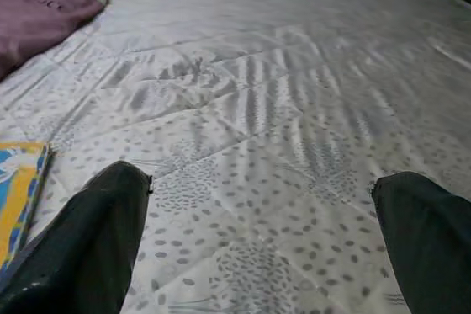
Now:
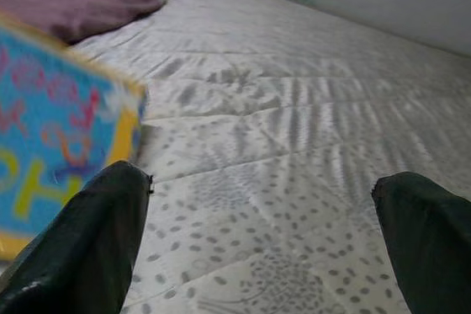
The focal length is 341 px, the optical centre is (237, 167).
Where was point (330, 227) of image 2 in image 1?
[293, 205]
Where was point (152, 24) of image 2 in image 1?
[96, 29]
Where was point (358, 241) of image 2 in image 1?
[322, 213]
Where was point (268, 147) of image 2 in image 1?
[226, 136]
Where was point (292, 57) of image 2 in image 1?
[245, 34]
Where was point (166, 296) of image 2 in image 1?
[138, 308]
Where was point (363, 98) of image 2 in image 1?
[321, 61]
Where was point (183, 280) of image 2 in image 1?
[153, 288]
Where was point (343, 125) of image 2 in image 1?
[301, 96]
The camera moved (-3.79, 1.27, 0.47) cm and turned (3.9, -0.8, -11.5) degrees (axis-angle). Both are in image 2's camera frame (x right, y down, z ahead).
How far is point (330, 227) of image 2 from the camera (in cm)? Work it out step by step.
Match in image 1: (293, 205)
Lens distortion: small
With the camera's turn undone = (293, 205) rotated by (-3.9, 0.8, 11.5) degrees = (287, 240)
Disparity in x = 287 - 330 = -43 px
Pixels from centre = 287 - 237 = 50 px
Depth = (focal length * move right - pixels from centre * move ahead) / disparity = (341 * (-3.79) - 50 * 0.47) / (-43) = (-1292.39 - 23.5) / (-43) = -1315.89 / (-43) = 30.6 cm
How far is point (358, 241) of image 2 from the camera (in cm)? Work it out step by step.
Match in image 1: (322, 213)
Lens distortion: small
With the camera's turn undone = (322, 213) rotated by (-3.9, 0.8, 11.5) degrees = (315, 254)
Disparity in x = 315 - 358 = -43 px
Pixels from centre = 315 - 237 = 78 px
Depth = (focal length * move right - pixels from centre * move ahead) / disparity = (341 * (-3.79) - 78 * 0.47) / (-43) = (-1292.39 - 36.66) / (-43) = -1329.05 / (-43) = 30.9 cm
